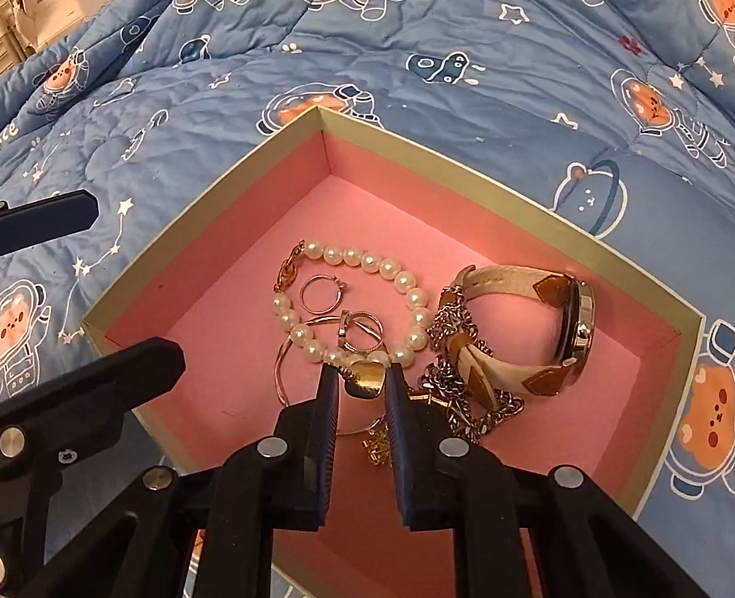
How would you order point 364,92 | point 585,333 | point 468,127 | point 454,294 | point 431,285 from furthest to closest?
point 364,92 → point 468,127 → point 431,285 → point 454,294 → point 585,333

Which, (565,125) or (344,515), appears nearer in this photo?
(344,515)

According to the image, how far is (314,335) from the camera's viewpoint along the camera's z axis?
0.530 ft

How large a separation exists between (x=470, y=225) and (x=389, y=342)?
0.203 feet

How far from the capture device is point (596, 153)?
0.588 feet

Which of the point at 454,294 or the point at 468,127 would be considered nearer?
the point at 454,294

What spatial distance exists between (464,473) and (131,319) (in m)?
0.143

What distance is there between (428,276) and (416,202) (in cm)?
3.6

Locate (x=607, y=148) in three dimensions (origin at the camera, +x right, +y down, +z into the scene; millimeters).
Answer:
(146, -88, 182)

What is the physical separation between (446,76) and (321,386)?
0.247m

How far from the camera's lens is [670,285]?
137mm

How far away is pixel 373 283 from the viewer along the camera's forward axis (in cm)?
17.1

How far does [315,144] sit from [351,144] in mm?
21

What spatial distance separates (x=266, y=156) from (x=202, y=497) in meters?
0.141

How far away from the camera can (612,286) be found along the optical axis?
0.126 meters

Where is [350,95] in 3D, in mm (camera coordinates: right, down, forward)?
(-12, -142, 237)

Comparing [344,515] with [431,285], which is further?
[431,285]

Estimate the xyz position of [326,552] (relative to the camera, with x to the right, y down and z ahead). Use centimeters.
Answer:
(-1.5, 9.7, 12.0)

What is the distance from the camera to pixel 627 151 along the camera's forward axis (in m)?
0.171

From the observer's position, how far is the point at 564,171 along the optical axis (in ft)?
0.577

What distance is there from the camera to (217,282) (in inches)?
6.95

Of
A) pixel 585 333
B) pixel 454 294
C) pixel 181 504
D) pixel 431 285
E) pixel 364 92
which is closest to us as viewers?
pixel 181 504

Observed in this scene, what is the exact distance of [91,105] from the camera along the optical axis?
29.0 cm
